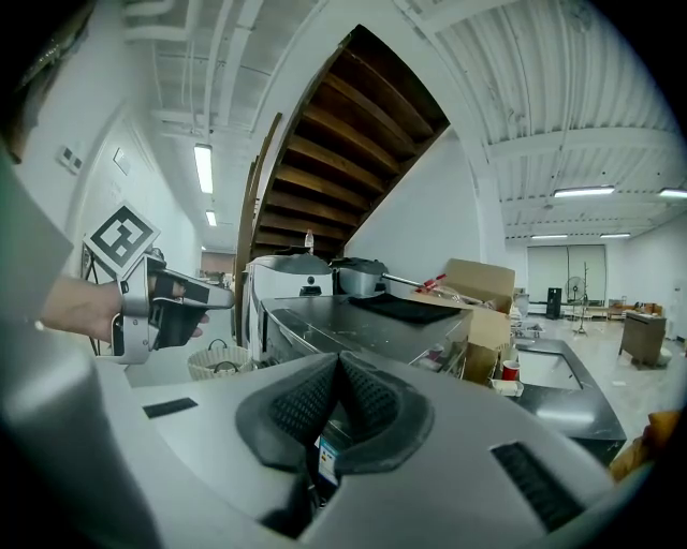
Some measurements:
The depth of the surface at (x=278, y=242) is 1.883 m.
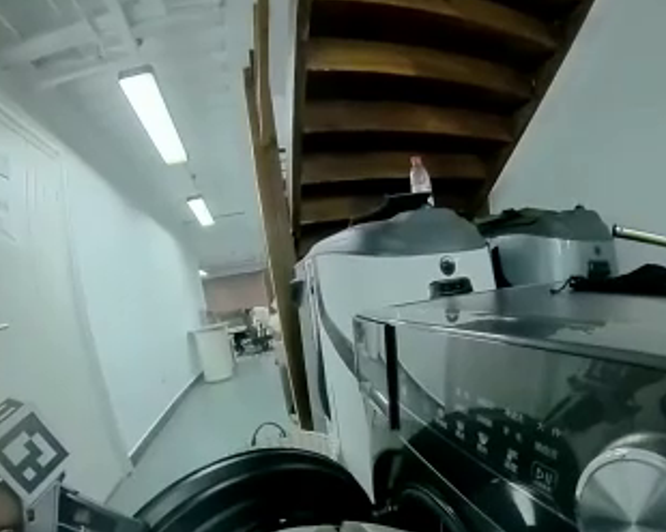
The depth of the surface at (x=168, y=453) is 1.801 m.
